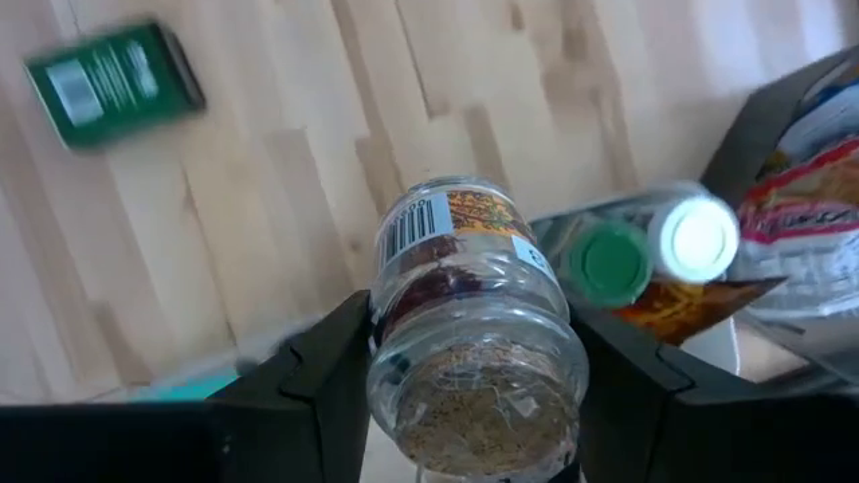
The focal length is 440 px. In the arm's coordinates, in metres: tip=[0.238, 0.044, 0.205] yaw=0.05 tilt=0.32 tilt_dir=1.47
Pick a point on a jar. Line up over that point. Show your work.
Jar: pixel (478, 376)
Spot straight below the gripper: (469, 313)
Offset right in the image ≈ -0.005 m (measured parallel to the ground, though from here the point appears right of the landing spot)
Offset up in the image ≈ -0.001 m
Image right, in the arm's axes = (cos(yaw), sin(yaw)) = (cos(0.05), sin(0.05)) = (0.999, 0.050)
Image up, in the arm's axes = (-sin(yaw), cos(yaw)) = (-0.050, 0.999)
Move = offset right · image right + offset up · image up = -0.005 · (0.999, 0.050) + (-0.001) · (-0.050, 0.999) = (-0.005, -0.001) m
Target = tip + move = (0.238, 0.044) + (-0.005, -0.001) = (0.233, 0.043) m
Distance to move = √((-0.005)² + (-0.001)²) = 0.005 m
Lined up before moving (within 0.02 m)? 0.005 < 0.02, so yes
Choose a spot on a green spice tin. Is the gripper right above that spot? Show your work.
Green spice tin: pixel (114, 82)
Spot straight below the gripper: (469, 313)
Offset right in the image ≈ -0.196 m
Offset up in the image ≈ 0.108 m
Image right, in the arm's axes = (cos(yaw), sin(yaw)) = (cos(0.05), sin(0.05)) = (0.999, 0.050)
Image up, in the arm's axes = (-sin(yaw), cos(yaw)) = (-0.050, 0.999)
Move = offset right · image right + offset up · image up = -0.196 · (0.999, 0.050) + 0.108 · (-0.050, 0.999) = (-0.201, 0.098) m
Target = tip + move = (0.238, 0.044) + (-0.201, 0.098) = (0.037, 0.142) m
Distance to move = √((-0.201)² + 0.098²) = 0.224 m
Lined up (within 0.02 m)? 0.224 ≥ 0.02, so no
